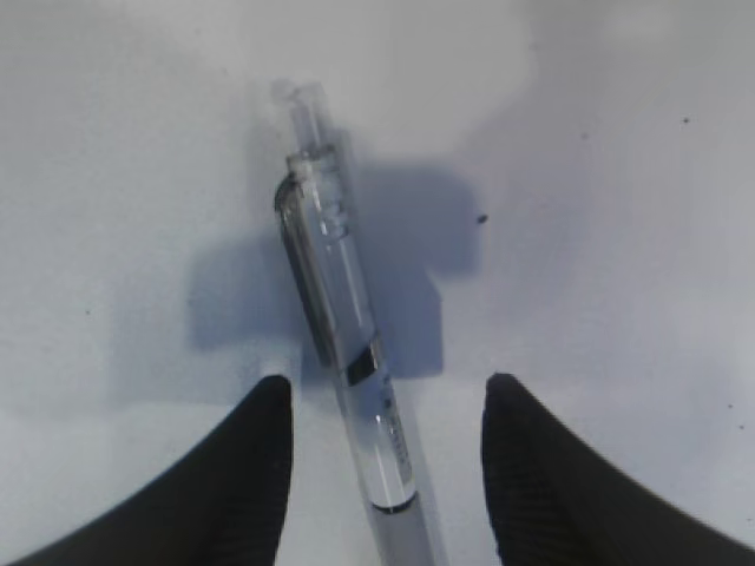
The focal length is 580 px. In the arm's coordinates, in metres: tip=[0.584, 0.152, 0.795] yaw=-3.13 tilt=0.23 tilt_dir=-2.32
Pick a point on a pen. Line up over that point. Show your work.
Pen: at (343, 331)
Spot straight below the gripper: (381, 396)
Offset right in the picture ≈ -0.008 m
Offset up in the picture ≈ 0.015 m
Picture right, in the arm's axes = (cos(yaw), sin(yaw)) = (cos(-3.13), sin(-3.13)) = (-1.000, -0.012)
Picture up, in the arm's axes = (-sin(yaw), cos(yaw)) = (0.012, -1.000)
Move = offset right · picture right + offset up · picture up = -0.008 · (-1.000, -0.012) + 0.015 · (0.012, -1.000) = (0.008, -0.015) m
New position = tip + move = (0.584, 0.152) + (0.008, -0.015) = (0.592, 0.137) m
Length of the move = √(0.008² + (-0.015)²) = 0.017 m
Lined up before the move (within 0.02 m)? 0.017 < 0.02, so yes
